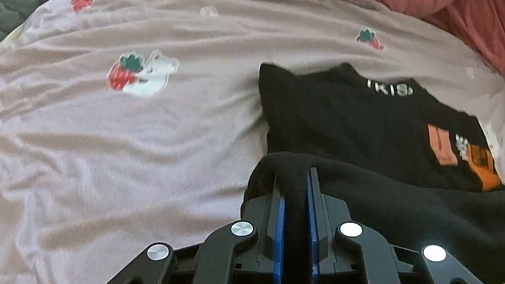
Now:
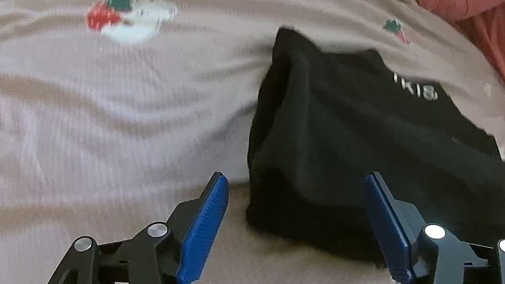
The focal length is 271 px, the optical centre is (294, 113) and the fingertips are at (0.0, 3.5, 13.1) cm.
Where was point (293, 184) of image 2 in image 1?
[284, 184]
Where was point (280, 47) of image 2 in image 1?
[263, 79]
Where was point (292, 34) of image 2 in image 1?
[271, 67]
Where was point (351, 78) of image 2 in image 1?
[325, 92]
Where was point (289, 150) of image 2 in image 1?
[275, 157]
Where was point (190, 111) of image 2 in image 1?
[203, 140]
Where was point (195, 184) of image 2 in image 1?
[213, 190]
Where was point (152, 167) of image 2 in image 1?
[182, 183]
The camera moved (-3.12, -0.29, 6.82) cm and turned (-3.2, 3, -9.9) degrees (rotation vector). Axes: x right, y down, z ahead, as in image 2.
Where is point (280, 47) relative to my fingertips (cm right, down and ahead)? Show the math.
In image 1: (263, 79)
Lens distortion: small
Without the rotation = (263, 79) rotated by (3.2, -3, 9.9) degrees = (256, 57)
Parallax in x = 256 - 280 = -24 px
Pixels from centre = 256 - 294 = -38 px
Depth = (focal length * move right - pixels from centre * move ahead) / parallax = (271 * (-3.12) - (-38) * 6.82) / (-24) = (-845.52 - (-259.16)) / (-24) = -586.36 / (-24) = 24.4 cm
Right of the camera = (x - centre x) * depth / focal length = (280 - 294) * 24.4 / 271 = -1.3 cm
Down from the camera = (y - centre y) * depth / focal length = (47 - 113) * 24.4 / 271 = -5.9 cm
Offset = (right, down, depth) - fingertips = (-1.3, -5.9, 24.4) - (0.0, 3.5, 13.1) = (-1.3, -9.4, 11.3) cm
Between the fingers? no
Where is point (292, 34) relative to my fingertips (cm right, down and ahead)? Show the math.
In image 1: (271, 67)
Lens distortion: small
Without the rotation = (271, 67) rotated by (3.2, -3, 9.9) degrees = (266, 46)
Parallax in x = 266 - 292 = -26 px
Pixels from centre = 266 - 294 = -28 px
Depth = (focal length * move right - pixels from centre * move ahead) / parallax = (271 * (-3.12) - (-28) * 6.82) / (-26) = (-845.52 - (-190.96)) / (-26) = -654.56 / (-26) = 25.2 cm
Right of the camera ≈ -0.2 cm
Down from the camera ≈ -7.6 cm
Offset = (right, down, depth) - fingertips = (-0.2, -7.6, 25.2) - (0.0, 3.5, 13.1) = (-0.2, -11.1, 12.1) cm
Between the fingers? no
